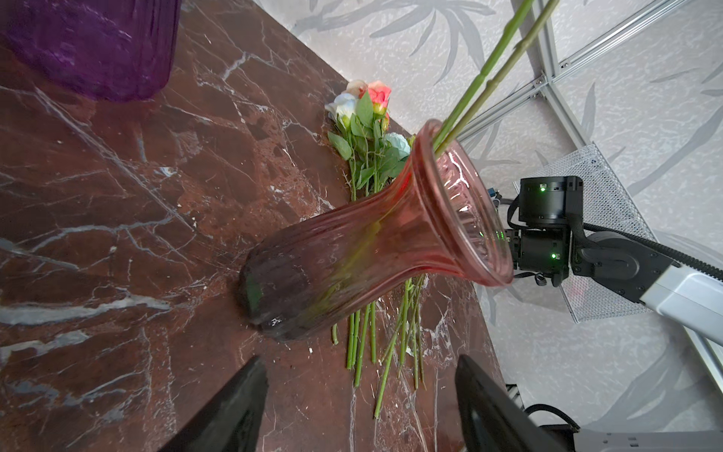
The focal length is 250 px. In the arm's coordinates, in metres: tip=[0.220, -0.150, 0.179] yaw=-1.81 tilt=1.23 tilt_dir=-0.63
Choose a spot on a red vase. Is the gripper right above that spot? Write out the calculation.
Red vase: pixel (427, 226)
Spot straight below the gripper: (189, 392)
Gap right in the image: about 0.023 m
Gap up in the image: about 0.059 m
Image right, in the arm's axes = (cos(yaw), sin(yaw)) = (cos(-1.81), sin(-1.81)) = (-0.237, -0.972)
Image up, in the arm's axes = (-sin(yaw), cos(yaw)) = (0.972, -0.237)
Move = gap right * image right + gap up * image up = 0.023 * (-0.237, -0.972) + 0.059 * (0.972, -0.237) = (0.052, -0.036) m
Target = tip + move = (0.220, -0.150) + (0.052, -0.036) = (0.272, -0.186) m
Distance to move = sqrt(0.052^2 + (-0.036)^2) = 0.063 m
Lined up (within 0.02 m)? 0.063 >= 0.02, so no
